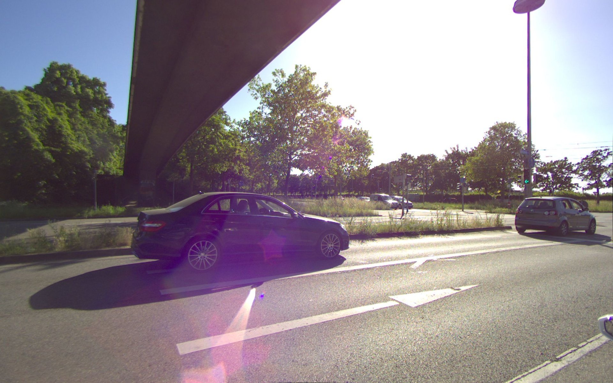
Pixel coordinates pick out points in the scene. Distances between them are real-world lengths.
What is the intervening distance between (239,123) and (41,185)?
51.3 feet

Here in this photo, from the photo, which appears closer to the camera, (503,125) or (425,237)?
(425,237)

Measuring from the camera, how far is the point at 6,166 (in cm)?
2229

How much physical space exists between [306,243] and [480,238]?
6738 mm

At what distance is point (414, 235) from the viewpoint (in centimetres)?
1071

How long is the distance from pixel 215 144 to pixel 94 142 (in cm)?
1191

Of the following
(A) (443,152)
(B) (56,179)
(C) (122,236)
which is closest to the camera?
(C) (122,236)

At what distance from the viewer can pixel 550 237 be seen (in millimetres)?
10998

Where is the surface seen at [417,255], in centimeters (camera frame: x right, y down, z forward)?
(252, 138, 730)

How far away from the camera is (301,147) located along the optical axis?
24915 millimetres

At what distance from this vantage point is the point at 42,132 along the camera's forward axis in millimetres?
23459

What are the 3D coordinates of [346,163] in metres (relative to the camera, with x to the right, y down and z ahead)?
(4.32, -3.39, 36.38)

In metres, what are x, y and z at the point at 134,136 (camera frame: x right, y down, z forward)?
(-13.33, -4.24, 24.06)

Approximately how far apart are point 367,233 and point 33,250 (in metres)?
8.99

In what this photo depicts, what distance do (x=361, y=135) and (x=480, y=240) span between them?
2528 centimetres

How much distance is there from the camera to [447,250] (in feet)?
26.5

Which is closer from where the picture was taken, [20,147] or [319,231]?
[319,231]

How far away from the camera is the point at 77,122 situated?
29225 millimetres

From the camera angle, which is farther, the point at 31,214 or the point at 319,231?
the point at 31,214

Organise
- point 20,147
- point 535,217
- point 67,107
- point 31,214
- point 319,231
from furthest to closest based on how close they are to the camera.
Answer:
point 67,107 > point 20,147 > point 31,214 > point 535,217 > point 319,231

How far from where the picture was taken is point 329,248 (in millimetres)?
8011

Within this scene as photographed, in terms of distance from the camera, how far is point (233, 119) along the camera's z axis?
24.4 metres

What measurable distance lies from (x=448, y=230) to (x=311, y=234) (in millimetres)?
7656
